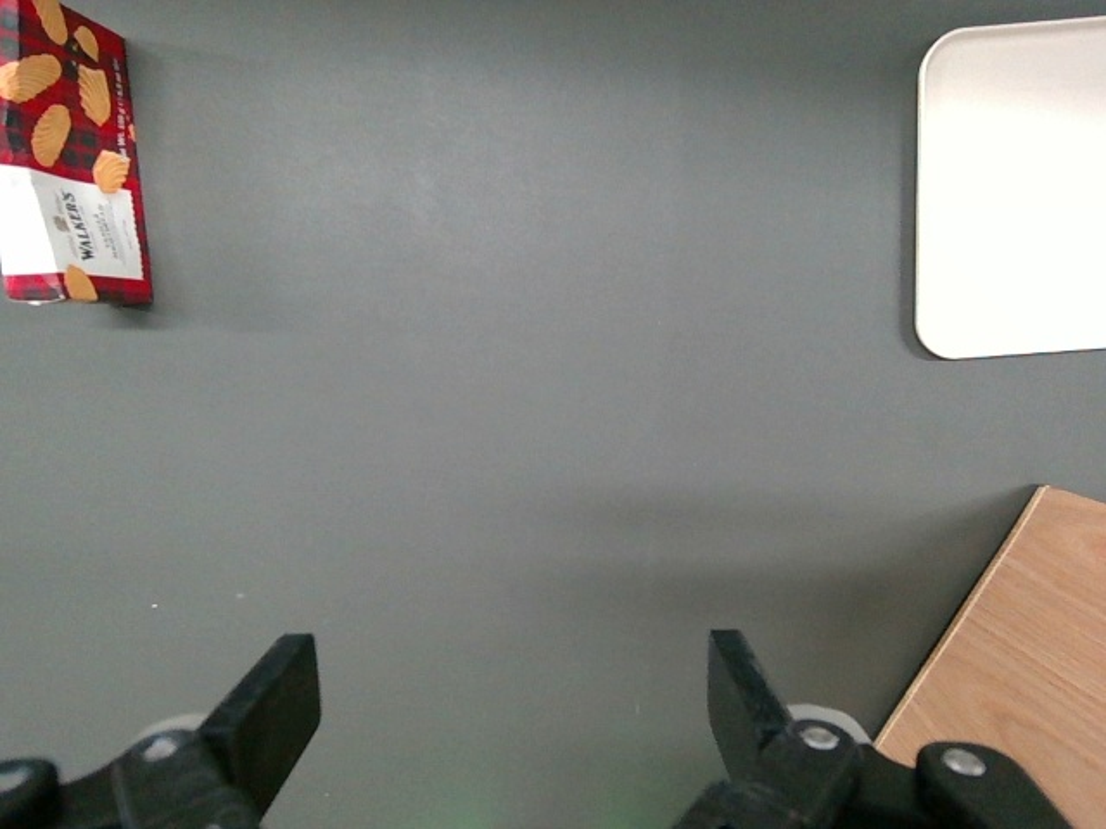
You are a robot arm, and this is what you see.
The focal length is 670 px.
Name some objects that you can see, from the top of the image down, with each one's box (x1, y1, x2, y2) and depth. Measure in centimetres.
1. red cookie box: [0, 0, 152, 304]; 50.9 cm
2. white plastic tray: [916, 17, 1106, 359]; 55.7 cm
3. brown wooden board: [876, 487, 1106, 827]; 52.4 cm

